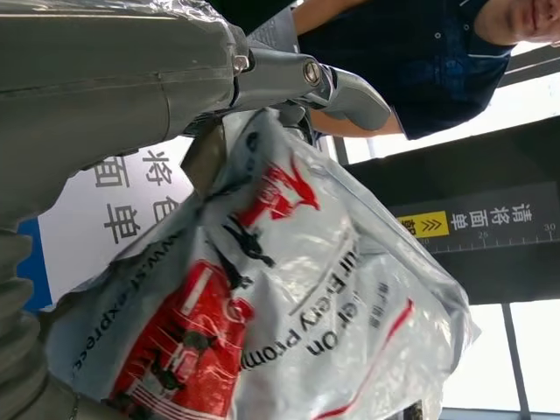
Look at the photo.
Query: How far is the surface at (511, 182) located from the surface at (410, 192)?
Result: approx 75 mm
Query: Quick one: depth of the surface at (511, 182)?
Result: Around 285 mm.
Query: Is the surface at (535, 355) less than 1000 mm out from the lens? Answer yes or no.
Result: No.
Query: So how far is the surface at (431, 216) from the surface at (536, 63)?
Result: It comes to 2378 mm.
Query: How far away from the viewer does the surface at (536, 63) sit?
Result: Depth: 2089 mm.
Query: Depth reading at the surface at (410, 192)?
Result: It's roughly 318 mm from the lens.
Query: Compare the depth of the surface at (523, 115) and the surface at (406, 178); which is closer to the camera?
Result: The surface at (406, 178) is closer to the camera.
Query: Range to the surface at (431, 216)?
Result: 314 mm, roughly.
